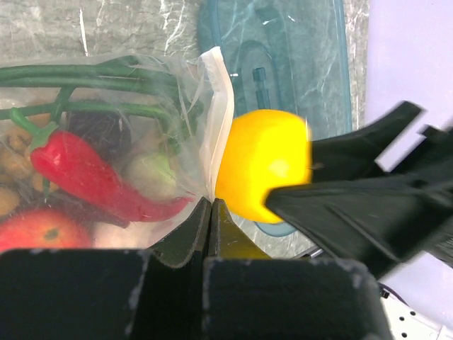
[request] Using column numbers that increase to the right, is the column of the yellow round fruit near (266, 157) the smaller number compared with the red chili near (61, 156)?
[reply] No.
[request] Suppose a robot labels objects in order along a horizontal pass, and the red chili near (61, 156) gets an earlier label than the yellow round fruit near (266, 157). Did it start at the right or left?
[reply] Left.
